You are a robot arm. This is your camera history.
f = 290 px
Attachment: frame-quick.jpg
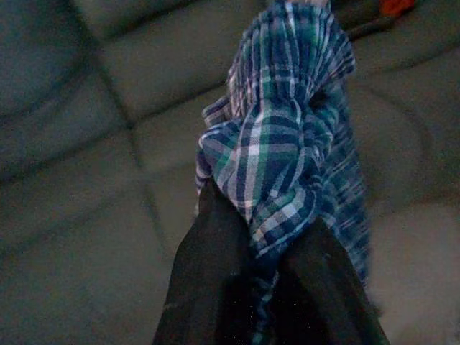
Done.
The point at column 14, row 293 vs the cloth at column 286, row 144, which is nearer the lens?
cloth at column 286, row 144
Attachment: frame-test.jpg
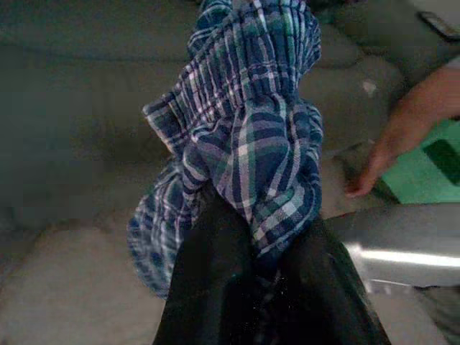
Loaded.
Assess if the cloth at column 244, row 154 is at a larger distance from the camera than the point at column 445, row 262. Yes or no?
no
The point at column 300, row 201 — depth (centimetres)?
6.7
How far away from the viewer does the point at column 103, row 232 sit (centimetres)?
78.5
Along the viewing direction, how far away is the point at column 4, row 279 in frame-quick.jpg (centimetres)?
51.1
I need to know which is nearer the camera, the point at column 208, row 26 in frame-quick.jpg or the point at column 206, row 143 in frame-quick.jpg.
point at column 206, row 143 in frame-quick.jpg
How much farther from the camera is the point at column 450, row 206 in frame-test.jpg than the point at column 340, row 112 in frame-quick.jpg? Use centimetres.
20.2
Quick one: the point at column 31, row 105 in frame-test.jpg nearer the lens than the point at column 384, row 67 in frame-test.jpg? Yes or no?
yes
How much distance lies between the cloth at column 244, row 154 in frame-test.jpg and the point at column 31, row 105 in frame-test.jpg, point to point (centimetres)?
47.3
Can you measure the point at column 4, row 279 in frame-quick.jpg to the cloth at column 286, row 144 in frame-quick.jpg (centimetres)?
63.9
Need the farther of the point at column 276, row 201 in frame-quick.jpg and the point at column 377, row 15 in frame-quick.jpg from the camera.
point at column 377, row 15 in frame-quick.jpg
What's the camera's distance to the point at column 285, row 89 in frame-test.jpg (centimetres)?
8.1
